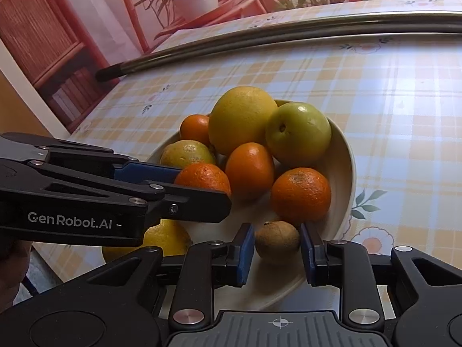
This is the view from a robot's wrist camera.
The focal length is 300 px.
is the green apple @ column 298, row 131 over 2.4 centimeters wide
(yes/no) Yes
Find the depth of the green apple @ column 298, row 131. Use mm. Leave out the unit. 196
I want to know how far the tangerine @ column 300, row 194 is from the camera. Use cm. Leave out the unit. 17.4
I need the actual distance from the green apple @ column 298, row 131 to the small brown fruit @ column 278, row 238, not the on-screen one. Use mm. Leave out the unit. 83
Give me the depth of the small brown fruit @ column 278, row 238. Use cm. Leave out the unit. 13.6
